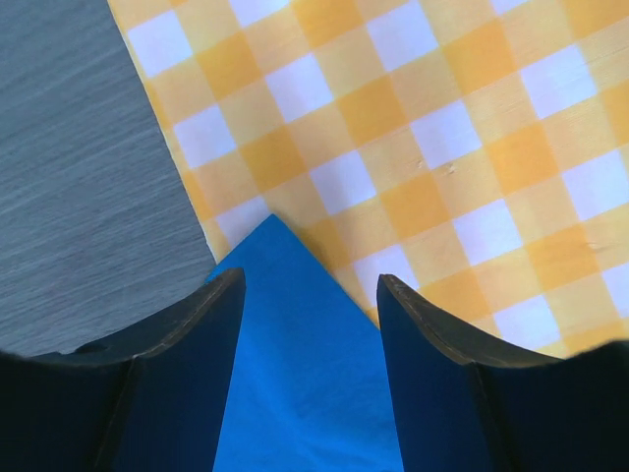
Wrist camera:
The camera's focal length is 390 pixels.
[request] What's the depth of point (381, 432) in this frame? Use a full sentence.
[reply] Point (381, 432) has a depth from the camera of 19.8 cm.
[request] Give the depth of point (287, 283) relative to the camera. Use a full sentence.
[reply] In camera coordinates, point (287, 283) has a depth of 19.3 cm.
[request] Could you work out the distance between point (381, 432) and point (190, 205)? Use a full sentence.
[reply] The distance from point (381, 432) to point (190, 205) is 15.4 cm.
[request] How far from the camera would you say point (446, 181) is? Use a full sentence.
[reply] Measured from the camera, point (446, 181) is 18.0 cm away.
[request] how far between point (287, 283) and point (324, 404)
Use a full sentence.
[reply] A string stretched from point (287, 283) to point (324, 404) would measure 6.7 cm.
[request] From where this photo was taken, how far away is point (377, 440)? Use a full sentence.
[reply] The distance from the camera to point (377, 440) comes out to 19.9 cm.
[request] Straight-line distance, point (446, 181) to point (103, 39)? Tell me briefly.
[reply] Straight-line distance, point (446, 181) to point (103, 39): 18.6 cm.
